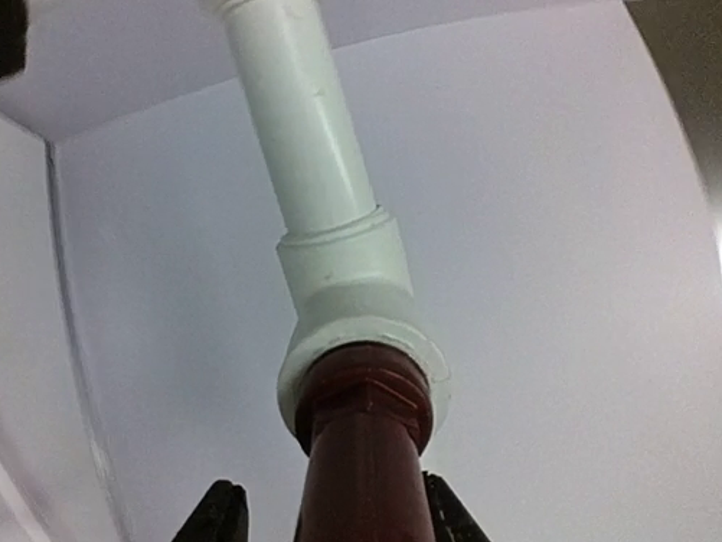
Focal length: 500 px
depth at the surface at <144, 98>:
61.0 centimeters.
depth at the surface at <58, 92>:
52.2 centimeters.
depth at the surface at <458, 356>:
59.1 centimeters.
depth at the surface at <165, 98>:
62.8 centimeters.
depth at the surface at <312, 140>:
11.2 centimeters.
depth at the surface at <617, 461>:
57.0 centimeters.
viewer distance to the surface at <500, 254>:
60.2 centimeters.
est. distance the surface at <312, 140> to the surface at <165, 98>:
61.5 centimeters.
